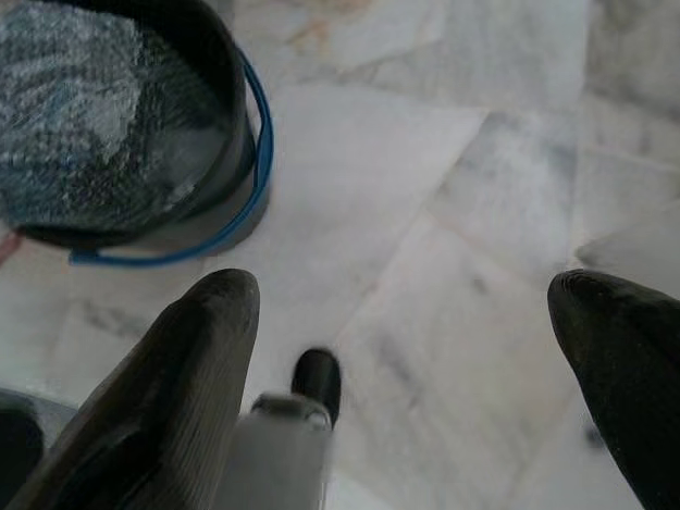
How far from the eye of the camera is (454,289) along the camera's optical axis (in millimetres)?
646

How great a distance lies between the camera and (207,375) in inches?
2.68

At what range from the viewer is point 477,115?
26.69 inches

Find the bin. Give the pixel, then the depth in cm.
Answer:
(122, 127), 48.5 cm

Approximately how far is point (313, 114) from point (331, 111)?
28mm

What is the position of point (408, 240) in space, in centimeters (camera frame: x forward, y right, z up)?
(65.9, 10.2, 2.1)

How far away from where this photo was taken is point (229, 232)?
48.8 cm

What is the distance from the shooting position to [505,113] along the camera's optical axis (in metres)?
0.676

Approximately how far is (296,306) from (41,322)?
1.310 ft

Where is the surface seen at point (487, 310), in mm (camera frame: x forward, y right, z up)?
(640, 215, -81)

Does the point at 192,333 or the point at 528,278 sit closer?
the point at 192,333

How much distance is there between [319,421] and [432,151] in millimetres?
477

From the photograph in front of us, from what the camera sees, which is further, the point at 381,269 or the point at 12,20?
the point at 381,269

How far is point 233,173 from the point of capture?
44.7 cm

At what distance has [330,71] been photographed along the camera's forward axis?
2.299ft

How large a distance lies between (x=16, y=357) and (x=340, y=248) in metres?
0.525

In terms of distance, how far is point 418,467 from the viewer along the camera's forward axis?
0.618 m

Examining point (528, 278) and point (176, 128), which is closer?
point (176, 128)
